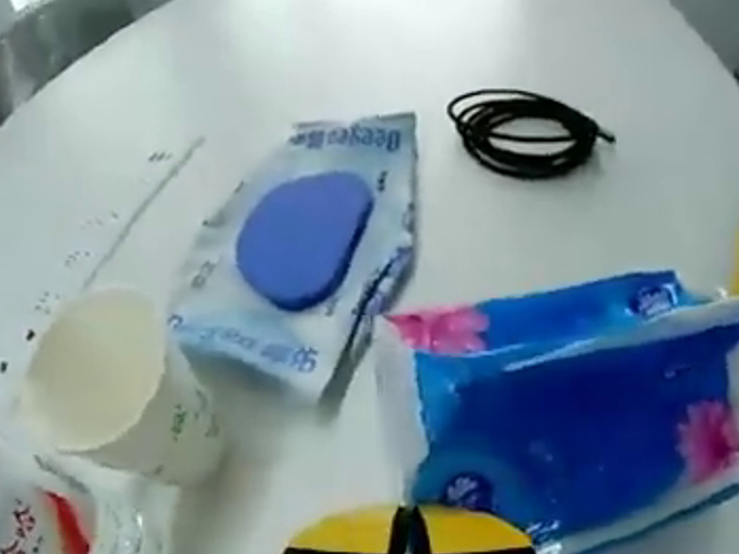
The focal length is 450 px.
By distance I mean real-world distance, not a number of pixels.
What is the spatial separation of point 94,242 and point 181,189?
0.091m

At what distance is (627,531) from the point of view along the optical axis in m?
0.113

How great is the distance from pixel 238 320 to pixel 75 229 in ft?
0.807

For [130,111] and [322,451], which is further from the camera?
[130,111]

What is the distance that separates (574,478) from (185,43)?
0.790m

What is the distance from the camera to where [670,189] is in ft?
0.932

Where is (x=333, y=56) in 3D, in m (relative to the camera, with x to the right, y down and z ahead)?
(-0.049, -0.259, 0.486)

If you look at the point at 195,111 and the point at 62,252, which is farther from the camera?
the point at 195,111

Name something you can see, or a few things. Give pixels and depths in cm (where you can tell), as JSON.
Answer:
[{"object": "coiled black cable", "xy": [528, 132]}, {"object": "paper cup", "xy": [109, 385], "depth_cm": 15.3}, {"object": "white table", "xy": [405, 11], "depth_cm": 57.0}, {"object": "blue tissue pack", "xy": [585, 417], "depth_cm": 10.8}]

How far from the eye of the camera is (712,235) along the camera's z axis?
252 mm

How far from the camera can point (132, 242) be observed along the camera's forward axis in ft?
1.073

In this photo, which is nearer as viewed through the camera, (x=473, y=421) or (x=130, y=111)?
(x=473, y=421)

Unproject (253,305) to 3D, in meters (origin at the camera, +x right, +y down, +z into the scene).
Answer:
(-0.067, 0.016, 0.253)

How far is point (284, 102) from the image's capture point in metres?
0.426

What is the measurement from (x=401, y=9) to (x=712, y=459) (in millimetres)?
659

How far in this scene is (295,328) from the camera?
239 mm

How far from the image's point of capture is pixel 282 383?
0.232 meters

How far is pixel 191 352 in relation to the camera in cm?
25.1
